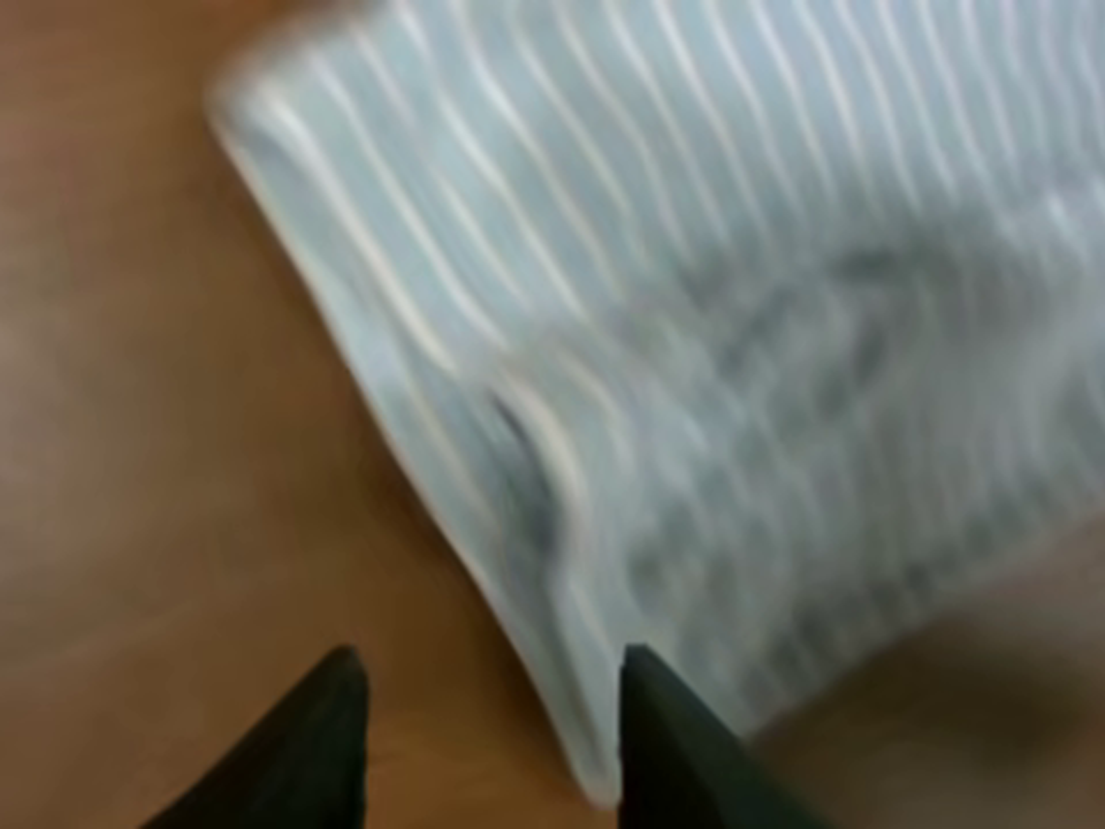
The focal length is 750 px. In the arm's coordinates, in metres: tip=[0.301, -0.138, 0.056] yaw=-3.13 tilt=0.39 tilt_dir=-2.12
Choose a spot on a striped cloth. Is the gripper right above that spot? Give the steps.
Striped cloth: at (765, 263)
Where the gripper would land: (426, 530)
Gap right in the image ≈ 0.078 m
Gap up in the image ≈ 0.059 m
Image right, in the arm's axes = (cos(yaw), sin(yaw)) = (cos(-3.13), sin(-3.13)) = (-1.000, -0.012)
Image up, in the arm's axes = (-sin(yaw), cos(yaw)) = (0.012, -1.000)
Move = gap right × image right + gap up × image up = 0.078 × (-1.000, -0.012) + 0.059 × (0.012, -1.000) = (-0.077, -0.060) m
New position = tip + move = (0.301, -0.138) + (-0.077, -0.060) = (0.224, -0.198) m
Distance to move = √((-0.077)² + (-0.060)²) = 0.098 m
Lined up (within 0.02 m)? 0.098 ≥ 0.02, so no
